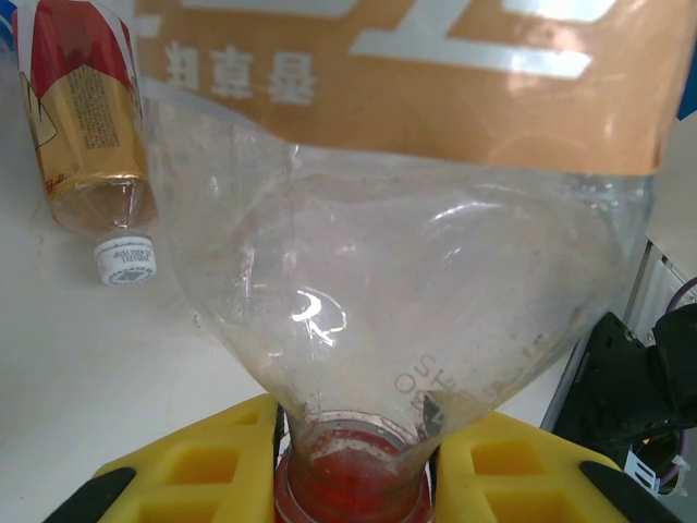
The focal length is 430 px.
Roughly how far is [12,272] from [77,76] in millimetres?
120

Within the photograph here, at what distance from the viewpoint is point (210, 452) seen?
0.235 feet

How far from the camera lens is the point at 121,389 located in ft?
0.794

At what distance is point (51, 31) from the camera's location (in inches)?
9.92

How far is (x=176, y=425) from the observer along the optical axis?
0.808 ft

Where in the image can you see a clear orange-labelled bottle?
[413,293]

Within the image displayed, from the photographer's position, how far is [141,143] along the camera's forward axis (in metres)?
0.255

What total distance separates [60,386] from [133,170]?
4.91 inches

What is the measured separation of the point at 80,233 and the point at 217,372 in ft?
0.399

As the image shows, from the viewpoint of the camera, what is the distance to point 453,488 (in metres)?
0.062

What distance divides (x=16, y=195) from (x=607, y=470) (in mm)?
327

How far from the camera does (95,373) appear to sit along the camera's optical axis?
0.788 feet

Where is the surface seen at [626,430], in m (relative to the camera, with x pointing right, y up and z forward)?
(0.246, -0.151, 0.376)

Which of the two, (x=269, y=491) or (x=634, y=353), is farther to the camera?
(x=634, y=353)

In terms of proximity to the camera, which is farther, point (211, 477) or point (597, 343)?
point (597, 343)

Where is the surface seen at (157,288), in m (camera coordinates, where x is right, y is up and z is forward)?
(-0.125, -0.018, 0.277)

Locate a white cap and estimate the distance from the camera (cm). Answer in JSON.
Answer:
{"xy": [122, 259], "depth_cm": 23.3}

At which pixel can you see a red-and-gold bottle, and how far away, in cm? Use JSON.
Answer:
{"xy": [92, 131], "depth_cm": 23.6}

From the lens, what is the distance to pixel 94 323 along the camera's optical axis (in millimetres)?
252

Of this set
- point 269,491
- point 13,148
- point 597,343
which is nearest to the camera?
point 269,491
